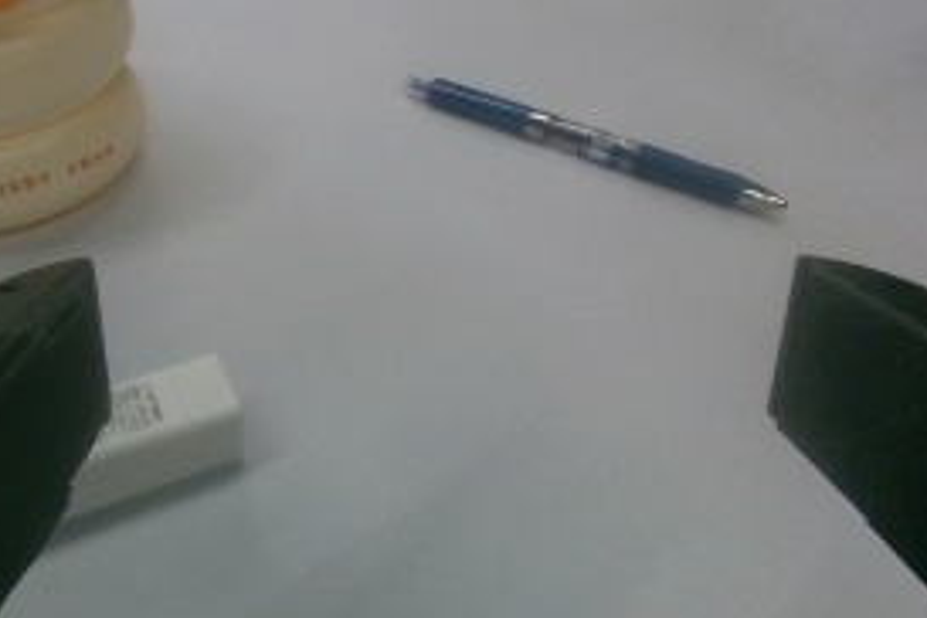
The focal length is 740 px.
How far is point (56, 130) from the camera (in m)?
0.22
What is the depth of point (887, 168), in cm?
29.8
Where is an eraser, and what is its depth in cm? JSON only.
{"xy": [157, 429], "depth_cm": 15.7}
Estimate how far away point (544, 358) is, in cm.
20.6
